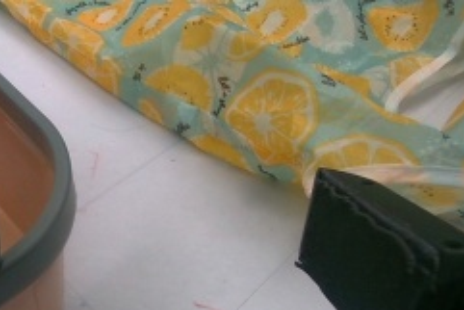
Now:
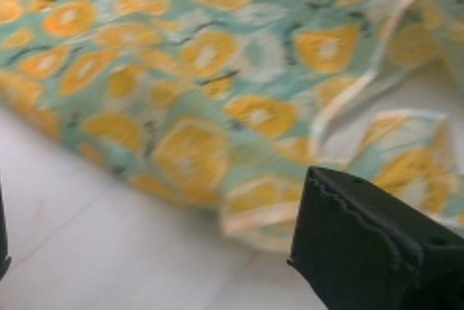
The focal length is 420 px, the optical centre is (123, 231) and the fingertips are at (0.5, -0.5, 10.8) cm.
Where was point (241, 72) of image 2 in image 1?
[311, 40]
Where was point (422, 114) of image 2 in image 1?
out of view
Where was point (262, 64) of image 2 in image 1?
[334, 34]
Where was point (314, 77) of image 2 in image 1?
[386, 55]
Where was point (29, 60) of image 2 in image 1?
[88, 13]
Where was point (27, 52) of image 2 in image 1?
[85, 6]
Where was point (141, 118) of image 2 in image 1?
[214, 72]
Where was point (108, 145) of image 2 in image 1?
[173, 101]
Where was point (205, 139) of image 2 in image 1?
[289, 94]
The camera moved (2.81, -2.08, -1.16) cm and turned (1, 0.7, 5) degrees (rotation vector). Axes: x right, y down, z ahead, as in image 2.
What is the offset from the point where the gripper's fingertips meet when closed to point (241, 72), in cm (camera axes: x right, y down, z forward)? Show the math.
Match in image 1: (311, 40)
Lens distortion: small
Without the rotation = (311, 40) rotated by (-1, -0.7, -5) degrees = (287, 35)
Shift in x = 287 - 241 = 46 px
Pixels from centre = 287 - 123 = 164 px
Depth = (focal length * move right - pixels from centre * move ahead) / shift = (420 * 2.81 - 164 * (-1.16)) / 46 = (1180.2 - (-190.24)) / 46 = 1370.44 / 46 = 29.8 cm
Right of the camera = (x - centre x) * depth / focal length = (241 - 123) * 29.8 / 420 = 8.4 cm
Down from the camera = (y - centre y) * depth / focal length = (72 - 231) * 29.8 / 420 = -11.3 cm
Offset = (right, down, depth) - fingertips = (8.4, -11.3, 29.8) - (0.5, -0.5, 10.8) = (7.9, -10.8, 19.0) cm
Between the fingers? no
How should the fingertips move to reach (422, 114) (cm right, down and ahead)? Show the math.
Match in image 1: out of view, so can't triangulate
Depth by eye: about 19.8 cm
Right of the camera: about 14.3 cm
Down from the camera: about -5.6 cm
Offset = (right, down, depth) - fingertips = (14.3, -5.6, 19.8) - (0.5, -0.5, 10.8) = (13.8, -5.1, 9.0) cm
Between the fingers? no
